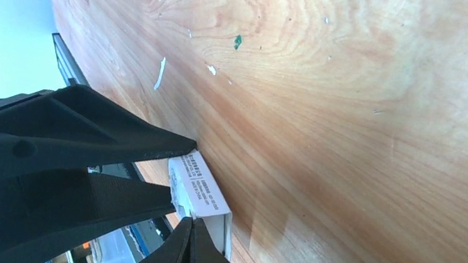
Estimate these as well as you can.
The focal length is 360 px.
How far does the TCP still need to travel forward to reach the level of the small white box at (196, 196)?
approximately 15 millimetres
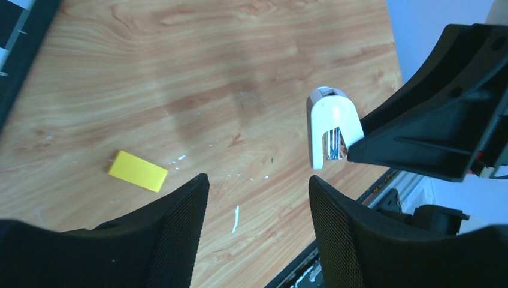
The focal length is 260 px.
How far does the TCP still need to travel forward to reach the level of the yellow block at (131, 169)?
approximately 58 millimetres
